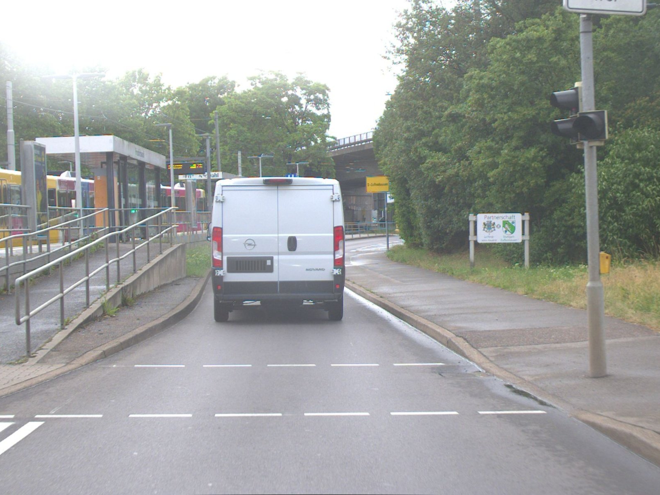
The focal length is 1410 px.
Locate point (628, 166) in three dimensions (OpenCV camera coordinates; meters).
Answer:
(6.13, -1.67, 29.12)

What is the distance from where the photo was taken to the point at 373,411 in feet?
36.3

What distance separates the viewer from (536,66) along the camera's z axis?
33.6 metres

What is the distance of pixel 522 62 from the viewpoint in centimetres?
3387

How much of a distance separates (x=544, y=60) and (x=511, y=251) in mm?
4713

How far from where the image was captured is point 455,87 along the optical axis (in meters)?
41.6

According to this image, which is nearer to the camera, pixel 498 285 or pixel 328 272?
pixel 328 272

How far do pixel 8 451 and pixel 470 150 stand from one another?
1147 inches

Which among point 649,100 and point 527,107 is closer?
point 649,100

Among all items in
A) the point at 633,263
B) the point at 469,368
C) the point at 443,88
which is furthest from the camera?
the point at 443,88

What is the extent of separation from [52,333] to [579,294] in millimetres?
9032

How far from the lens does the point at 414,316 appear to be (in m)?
21.7

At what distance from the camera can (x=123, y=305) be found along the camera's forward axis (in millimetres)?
21012

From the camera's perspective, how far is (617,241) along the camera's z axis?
30.9m

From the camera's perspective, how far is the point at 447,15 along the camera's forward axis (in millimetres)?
42319

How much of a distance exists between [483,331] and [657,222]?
1270 cm

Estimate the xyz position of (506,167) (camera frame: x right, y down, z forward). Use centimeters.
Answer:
(404, -182, 3241)

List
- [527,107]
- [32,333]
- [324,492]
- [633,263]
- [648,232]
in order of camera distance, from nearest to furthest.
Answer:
[324,492] → [32,333] → [633,263] → [648,232] → [527,107]

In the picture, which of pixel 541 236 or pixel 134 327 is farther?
pixel 541 236

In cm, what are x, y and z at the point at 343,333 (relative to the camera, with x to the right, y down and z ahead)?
(18, 114, 1879)

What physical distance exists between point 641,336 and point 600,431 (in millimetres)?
6333

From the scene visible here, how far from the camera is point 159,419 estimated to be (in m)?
10.8

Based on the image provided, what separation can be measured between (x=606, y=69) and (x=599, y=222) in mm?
4371
